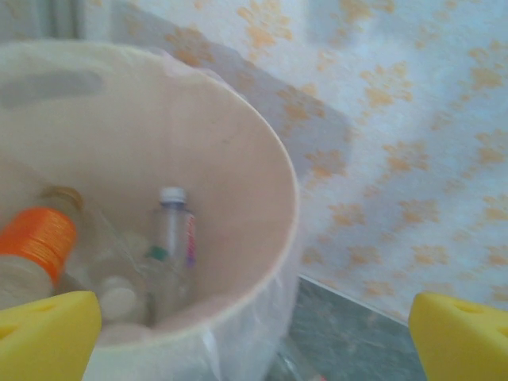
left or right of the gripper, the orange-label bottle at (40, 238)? Going by the photo, left.
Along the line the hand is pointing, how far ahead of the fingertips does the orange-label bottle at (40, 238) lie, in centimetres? The orange-label bottle at (40, 238) is 14.3 centimetres ahead.
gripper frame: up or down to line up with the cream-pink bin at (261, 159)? Move the gripper down.
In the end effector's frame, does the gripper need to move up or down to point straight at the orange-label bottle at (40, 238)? You'd move down.
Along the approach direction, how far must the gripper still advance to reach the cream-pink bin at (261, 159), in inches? I'd say 8.1 inches.
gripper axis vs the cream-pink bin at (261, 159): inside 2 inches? yes
